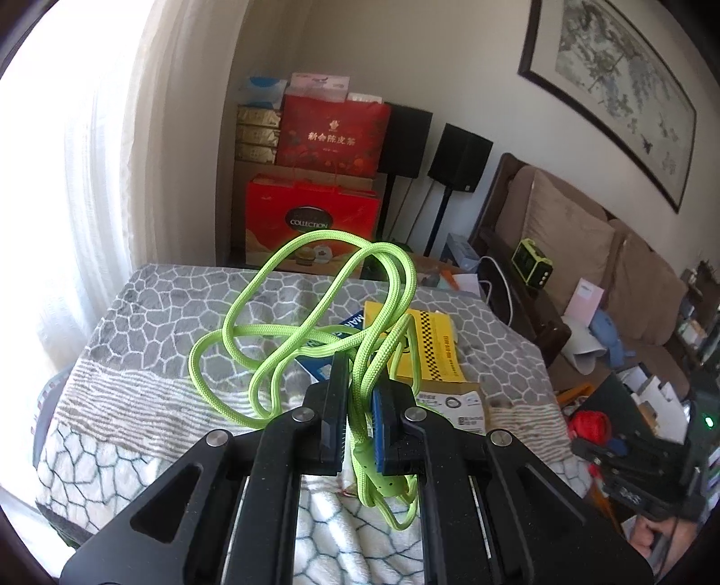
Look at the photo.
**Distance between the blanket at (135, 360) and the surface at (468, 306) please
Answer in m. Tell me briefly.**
Roughly 0.487 metres in a straight line.

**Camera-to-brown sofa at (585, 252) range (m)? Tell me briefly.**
It's about 0.830 metres away.

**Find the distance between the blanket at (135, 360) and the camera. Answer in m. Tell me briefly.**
Estimated at 0.220 metres.

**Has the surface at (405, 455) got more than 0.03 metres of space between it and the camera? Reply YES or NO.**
YES.

